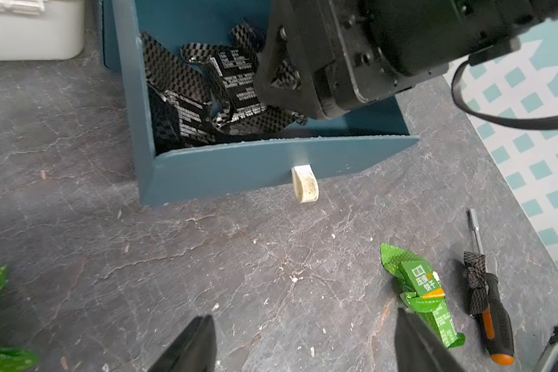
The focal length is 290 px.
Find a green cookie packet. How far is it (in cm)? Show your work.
Position in the image: (423, 296)
Endpoints: (405, 303), (441, 284)
Size in the image = √((441 - 405)² + (303 - 284)²) = 41 px
True size ≈ 4.2 cm
Distance from the camera = focal length × true size / size in the image = 290 × 4.2 / 41 = 29.7 cm
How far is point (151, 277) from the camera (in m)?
0.209
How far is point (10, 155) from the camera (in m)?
0.198
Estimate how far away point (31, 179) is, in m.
0.198
